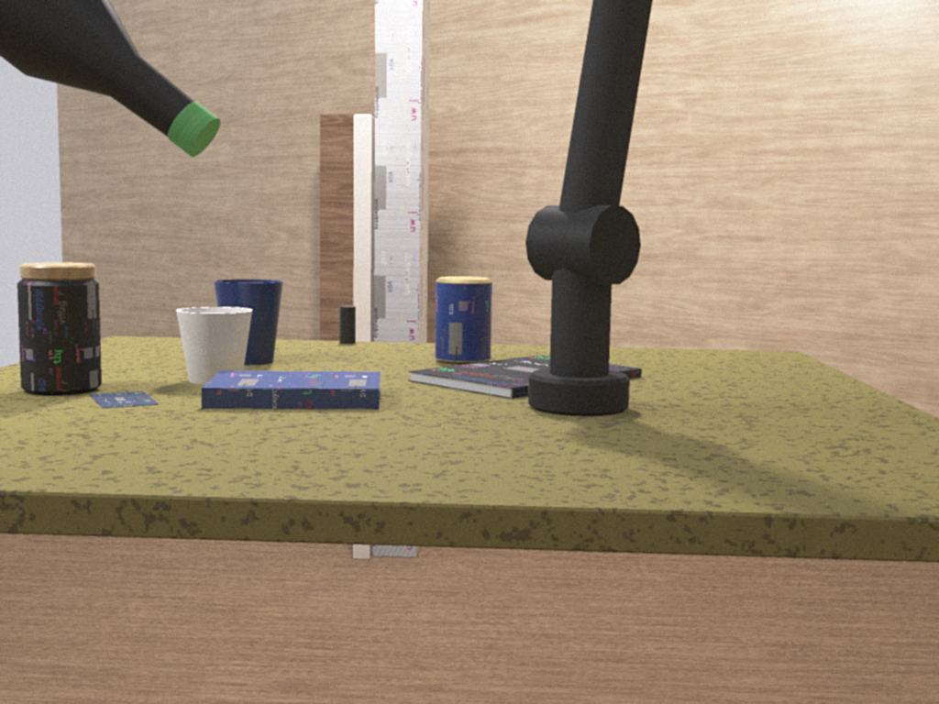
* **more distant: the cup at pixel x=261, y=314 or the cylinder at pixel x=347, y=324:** the cylinder
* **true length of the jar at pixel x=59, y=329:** 0.13 meters
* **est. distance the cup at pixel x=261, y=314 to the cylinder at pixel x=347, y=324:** 0.26 meters
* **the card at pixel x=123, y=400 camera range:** 1.08 meters
